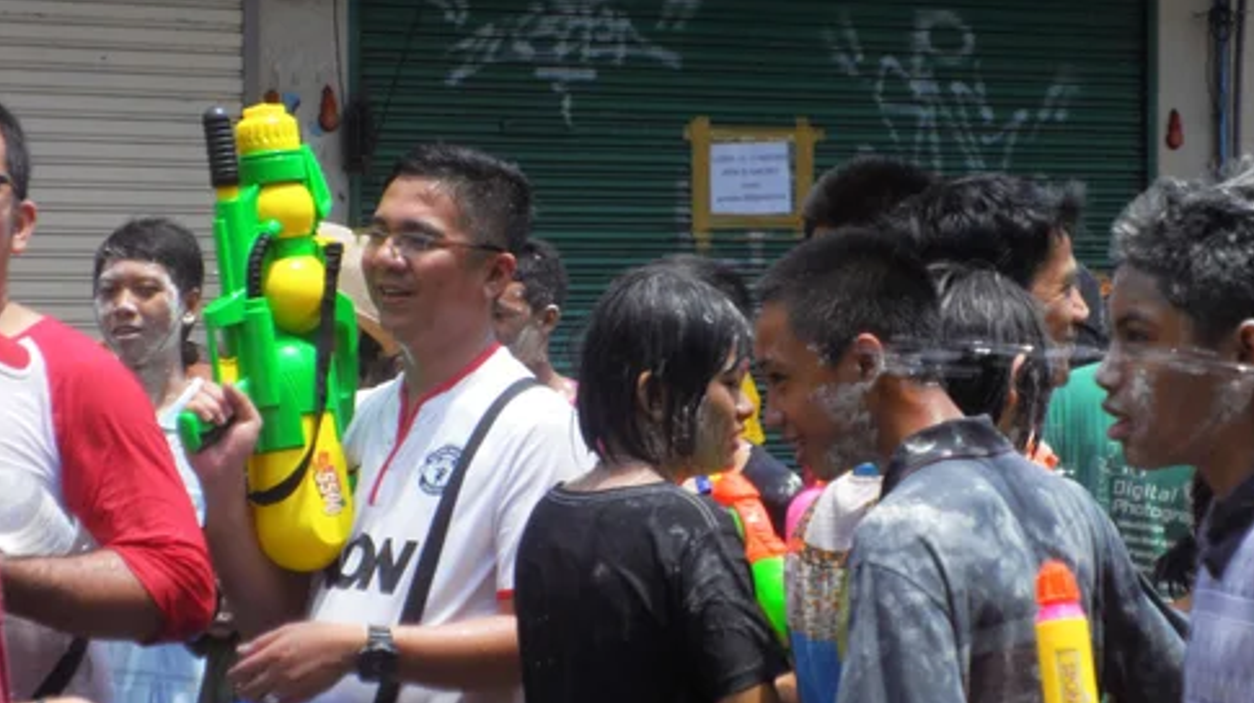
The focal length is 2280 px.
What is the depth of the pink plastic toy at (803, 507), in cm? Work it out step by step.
Opposite edges: (820, 482), (786, 540)
Actual size ≈ 13.5 cm
Size in pixels = sqrt((820 - 786)^2 + (540 - 482)^2) = 67 px
Distance from the camera = focal length * actual size / size in pixels = 2280 * 13.5 / 67 = 459.4 cm
